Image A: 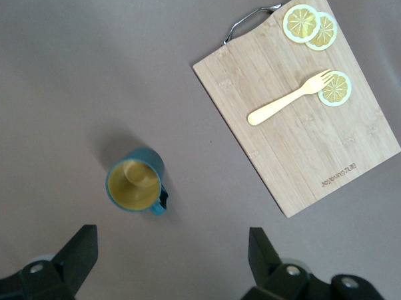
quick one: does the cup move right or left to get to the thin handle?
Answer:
right
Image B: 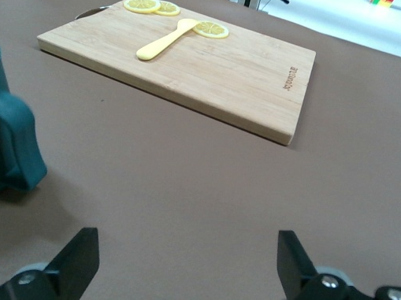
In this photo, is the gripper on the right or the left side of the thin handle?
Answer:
right
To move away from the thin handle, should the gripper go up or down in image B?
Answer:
down
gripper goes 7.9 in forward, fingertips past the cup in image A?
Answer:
no
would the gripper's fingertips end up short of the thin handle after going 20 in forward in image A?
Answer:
no
